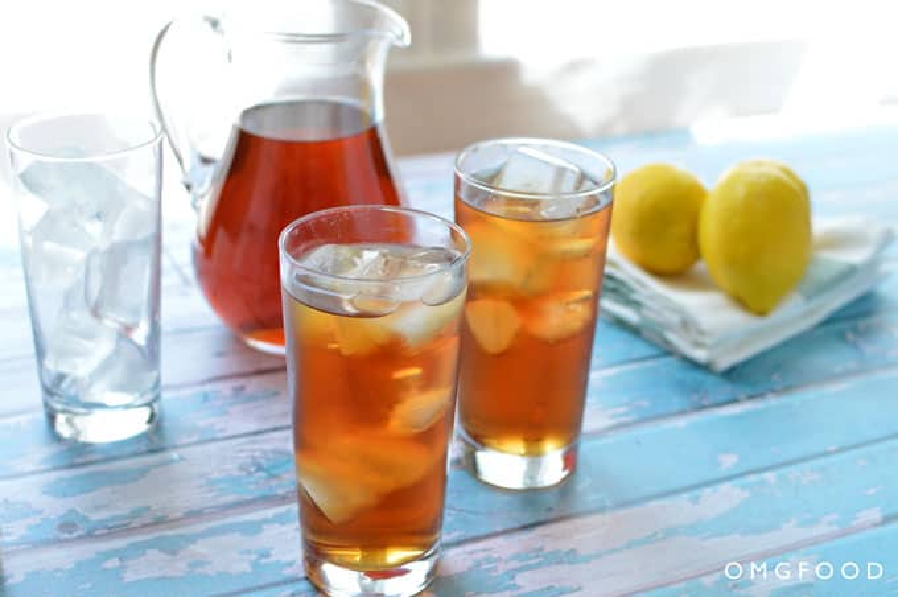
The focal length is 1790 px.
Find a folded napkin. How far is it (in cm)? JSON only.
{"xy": [724, 318], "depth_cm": 94.8}
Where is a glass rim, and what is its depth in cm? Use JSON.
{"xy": [373, 208], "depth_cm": 76.9}
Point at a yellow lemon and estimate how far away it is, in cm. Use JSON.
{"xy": [757, 233], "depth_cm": 94.5}
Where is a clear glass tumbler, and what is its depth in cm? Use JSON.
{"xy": [528, 303], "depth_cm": 80.5}
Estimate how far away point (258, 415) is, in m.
0.885
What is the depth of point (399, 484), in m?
0.743
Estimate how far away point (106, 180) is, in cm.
82.4
